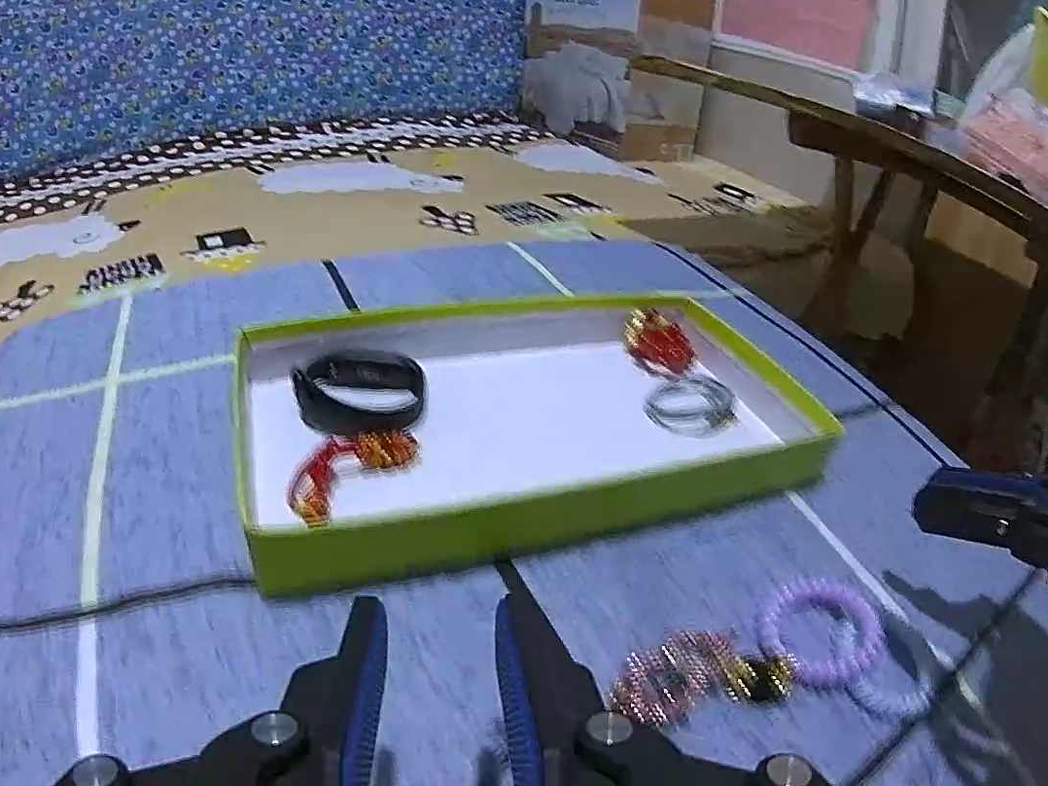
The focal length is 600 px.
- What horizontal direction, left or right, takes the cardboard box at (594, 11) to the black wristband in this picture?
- Left.
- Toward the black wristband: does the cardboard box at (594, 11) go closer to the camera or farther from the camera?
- Closer.
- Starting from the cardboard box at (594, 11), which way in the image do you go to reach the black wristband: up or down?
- Down.
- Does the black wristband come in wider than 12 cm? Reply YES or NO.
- NO.
